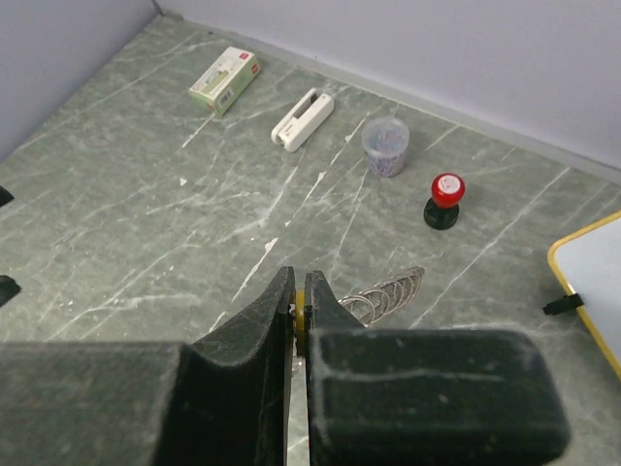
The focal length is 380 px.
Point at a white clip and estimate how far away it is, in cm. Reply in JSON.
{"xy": [313, 107], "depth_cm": 55.1}
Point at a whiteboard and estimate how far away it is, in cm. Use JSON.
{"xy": [585, 259], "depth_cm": 38.8}
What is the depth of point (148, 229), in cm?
53.8
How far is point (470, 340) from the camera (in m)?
0.035
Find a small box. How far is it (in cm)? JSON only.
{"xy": [218, 87], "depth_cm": 58.7}
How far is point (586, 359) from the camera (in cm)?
38.7
